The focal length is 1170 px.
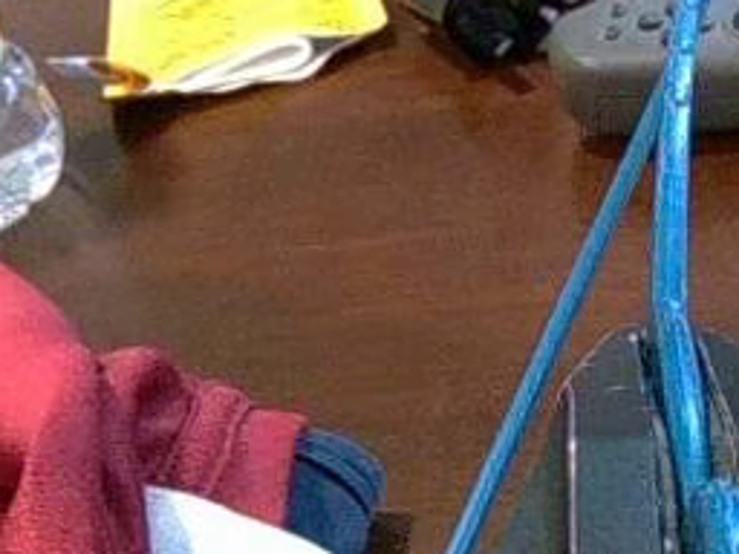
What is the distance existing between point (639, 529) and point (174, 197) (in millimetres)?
393

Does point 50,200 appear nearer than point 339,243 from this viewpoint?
No

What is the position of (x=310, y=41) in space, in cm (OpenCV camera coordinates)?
(-2.4, -10.0, 50.5)

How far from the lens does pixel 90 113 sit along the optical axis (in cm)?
51.9

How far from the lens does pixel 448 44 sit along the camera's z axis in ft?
1.63

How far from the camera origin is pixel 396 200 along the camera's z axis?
1.368 feet

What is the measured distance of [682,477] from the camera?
3.05 inches

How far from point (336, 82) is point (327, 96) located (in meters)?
0.01

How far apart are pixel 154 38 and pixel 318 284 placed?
0.21 m

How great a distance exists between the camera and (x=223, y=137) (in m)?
0.48

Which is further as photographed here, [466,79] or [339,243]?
[466,79]

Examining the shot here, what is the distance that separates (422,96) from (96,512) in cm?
29.5

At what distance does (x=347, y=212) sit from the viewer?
0.42 metres

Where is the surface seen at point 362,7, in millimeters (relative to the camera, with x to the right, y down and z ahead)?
(-3, -119, 517)

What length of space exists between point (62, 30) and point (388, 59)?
18.7cm

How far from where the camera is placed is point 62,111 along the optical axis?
0.53 metres

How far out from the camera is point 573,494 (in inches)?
3.08

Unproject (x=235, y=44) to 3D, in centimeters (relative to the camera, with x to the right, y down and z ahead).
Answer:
(-5.6, -10.0, 51.6)

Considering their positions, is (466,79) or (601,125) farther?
(466,79)

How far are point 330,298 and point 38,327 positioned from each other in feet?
0.47

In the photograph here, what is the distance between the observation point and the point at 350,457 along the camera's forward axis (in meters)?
0.29
